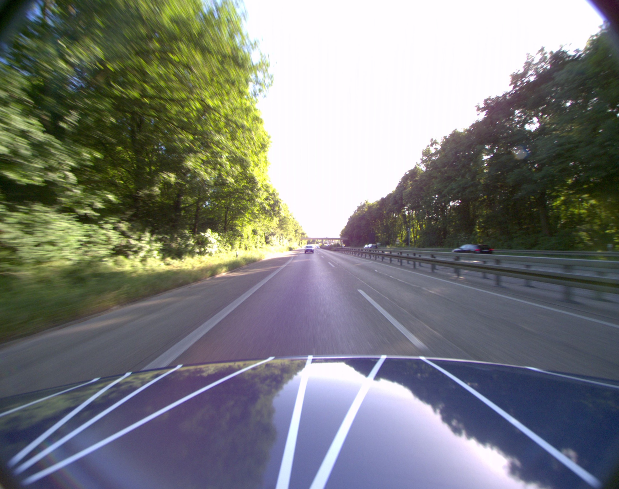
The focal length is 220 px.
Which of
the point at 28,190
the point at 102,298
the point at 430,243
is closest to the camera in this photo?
the point at 102,298

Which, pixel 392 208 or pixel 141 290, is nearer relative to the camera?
pixel 141 290

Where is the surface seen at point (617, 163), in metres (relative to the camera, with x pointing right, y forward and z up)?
(20.64, 14.61, 5.57)

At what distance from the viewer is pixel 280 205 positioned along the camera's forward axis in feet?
66.3

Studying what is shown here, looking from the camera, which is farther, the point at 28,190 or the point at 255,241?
the point at 255,241

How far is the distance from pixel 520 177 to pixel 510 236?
12467mm

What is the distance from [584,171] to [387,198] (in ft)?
173

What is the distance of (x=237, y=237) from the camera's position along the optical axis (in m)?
27.7

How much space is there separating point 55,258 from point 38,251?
215cm

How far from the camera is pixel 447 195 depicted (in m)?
34.2

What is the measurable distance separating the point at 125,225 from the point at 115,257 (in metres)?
2.19

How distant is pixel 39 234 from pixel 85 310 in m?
4.30

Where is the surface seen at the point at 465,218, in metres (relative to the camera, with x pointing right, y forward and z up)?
(23.92, 33.71, 4.46)

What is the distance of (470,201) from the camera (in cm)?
3319

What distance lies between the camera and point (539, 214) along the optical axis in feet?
83.2

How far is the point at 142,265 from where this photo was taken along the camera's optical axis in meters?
11.2

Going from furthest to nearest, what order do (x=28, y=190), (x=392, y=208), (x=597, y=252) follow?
1. (x=392, y=208)
2. (x=597, y=252)
3. (x=28, y=190)

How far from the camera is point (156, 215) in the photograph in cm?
1586

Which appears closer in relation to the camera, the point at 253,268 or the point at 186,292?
the point at 186,292

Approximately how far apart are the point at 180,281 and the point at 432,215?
4266 centimetres

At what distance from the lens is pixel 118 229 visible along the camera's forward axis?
1217cm

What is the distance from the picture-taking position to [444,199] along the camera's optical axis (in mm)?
35196

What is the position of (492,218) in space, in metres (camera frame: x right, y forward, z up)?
(23.90, 28.64, 3.80)
